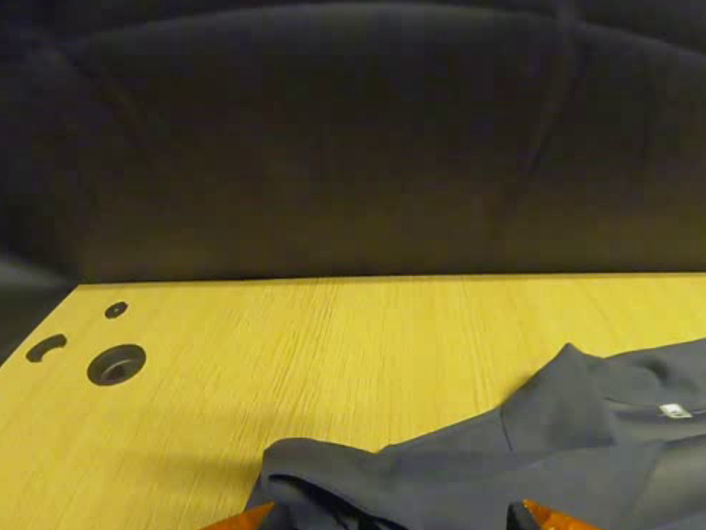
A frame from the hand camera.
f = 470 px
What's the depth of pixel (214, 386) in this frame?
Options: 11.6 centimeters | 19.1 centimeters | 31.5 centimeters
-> 31.5 centimeters
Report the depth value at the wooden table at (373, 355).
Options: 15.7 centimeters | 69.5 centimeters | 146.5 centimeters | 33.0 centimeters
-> 33.0 centimeters
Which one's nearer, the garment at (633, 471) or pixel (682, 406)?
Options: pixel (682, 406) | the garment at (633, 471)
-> the garment at (633, 471)
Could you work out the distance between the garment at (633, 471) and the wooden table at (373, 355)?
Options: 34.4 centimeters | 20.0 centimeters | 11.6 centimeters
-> 20.0 centimeters
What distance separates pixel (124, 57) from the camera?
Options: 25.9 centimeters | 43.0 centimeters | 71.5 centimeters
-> 25.9 centimeters
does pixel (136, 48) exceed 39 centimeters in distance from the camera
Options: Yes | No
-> No
